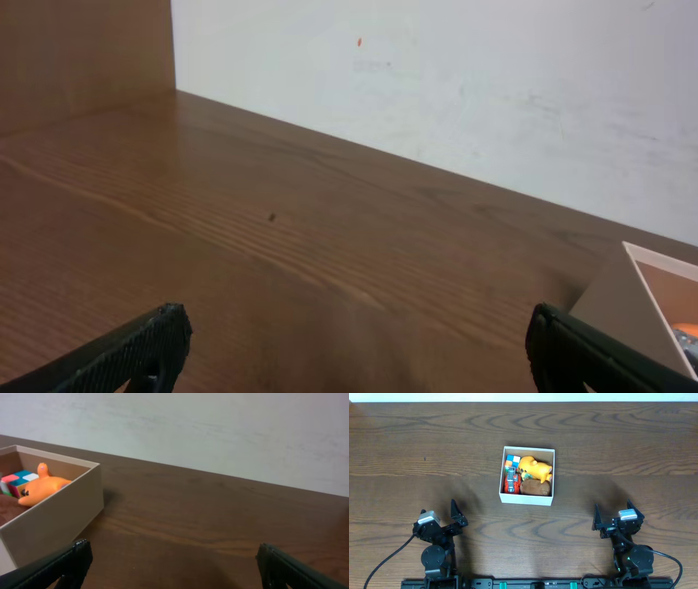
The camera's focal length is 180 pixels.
L/R of the orange-yellow toy at pixel (47, 488) w.r.t. gripper: left
distance from fingertips to the container at pixel (60, 515) (metres): 0.228
lateral move to align with the cube at pixel (15, 479) (metres; use signs: + is left): 0.301
the orange-yellow toy at pixel (47, 488) forward separation from the fingertips along the gripper's pointing direction (metres): 0.169
the cube at pixel (15, 479) offset from fingertips along pointing direction (metres): 0.238
